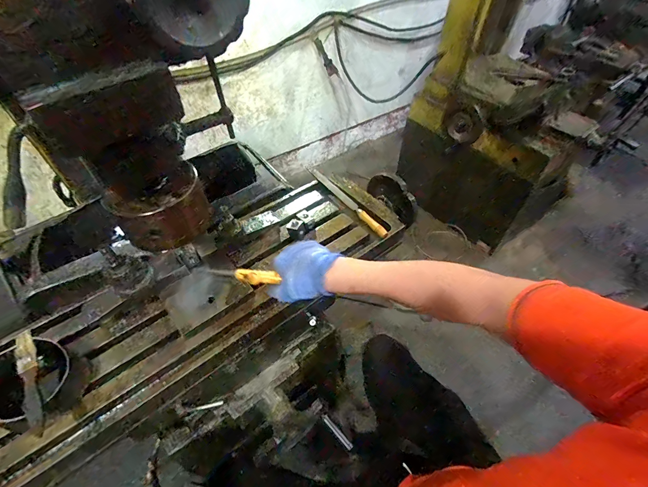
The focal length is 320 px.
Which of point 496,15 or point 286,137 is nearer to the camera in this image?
point 496,15

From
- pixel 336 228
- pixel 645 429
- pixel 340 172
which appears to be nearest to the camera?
pixel 645 429

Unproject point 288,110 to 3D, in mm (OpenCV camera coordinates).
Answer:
(-211, -789, 1883)

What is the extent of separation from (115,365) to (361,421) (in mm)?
448

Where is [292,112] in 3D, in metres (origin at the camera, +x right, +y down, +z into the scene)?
(-0.190, -0.781, 1.904)

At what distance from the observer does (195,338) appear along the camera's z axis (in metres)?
0.497

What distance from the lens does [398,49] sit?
216.4 cm

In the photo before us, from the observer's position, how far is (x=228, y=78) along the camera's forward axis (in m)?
1.627

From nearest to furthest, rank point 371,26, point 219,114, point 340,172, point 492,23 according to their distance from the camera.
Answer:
point 219,114 → point 492,23 → point 371,26 → point 340,172

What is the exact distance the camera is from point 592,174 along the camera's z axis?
4.294 feet

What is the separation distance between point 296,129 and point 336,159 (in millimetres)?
407

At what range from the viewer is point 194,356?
1.625 ft

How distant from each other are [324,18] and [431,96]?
0.691 metres

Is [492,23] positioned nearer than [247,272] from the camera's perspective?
No

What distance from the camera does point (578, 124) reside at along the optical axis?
1163 mm

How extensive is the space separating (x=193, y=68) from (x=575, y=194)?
1756 millimetres

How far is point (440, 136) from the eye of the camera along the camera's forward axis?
5.297 feet

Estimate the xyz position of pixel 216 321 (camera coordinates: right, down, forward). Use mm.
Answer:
(-175, 126, 515)

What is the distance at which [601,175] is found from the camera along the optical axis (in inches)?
52.82

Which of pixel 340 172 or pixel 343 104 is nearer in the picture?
pixel 343 104

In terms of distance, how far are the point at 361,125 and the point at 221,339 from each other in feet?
6.968

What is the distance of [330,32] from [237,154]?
128.2 centimetres

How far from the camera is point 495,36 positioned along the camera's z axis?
1.377 m
